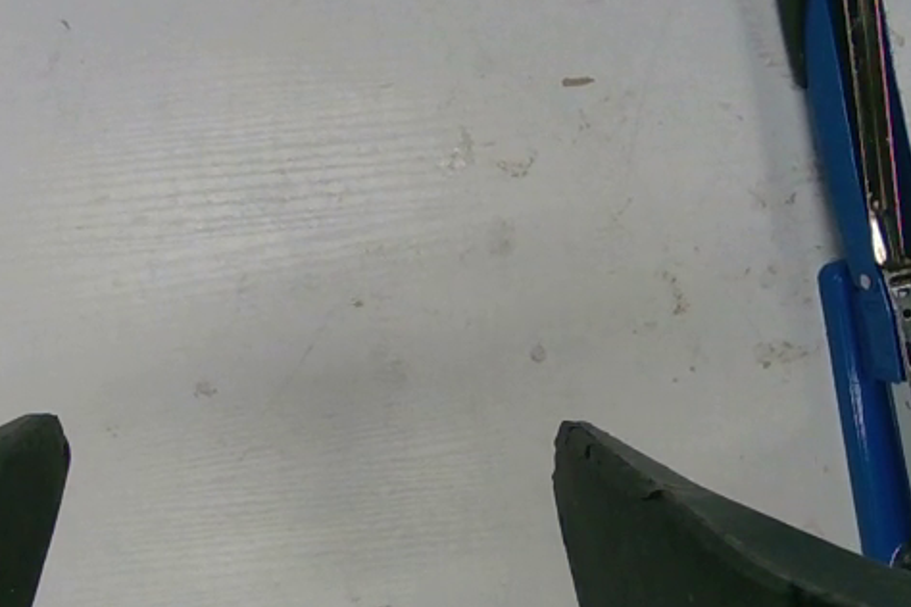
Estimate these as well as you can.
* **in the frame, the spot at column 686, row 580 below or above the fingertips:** below
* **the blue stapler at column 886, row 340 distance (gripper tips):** 278mm
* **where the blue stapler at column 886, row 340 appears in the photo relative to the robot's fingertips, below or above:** above
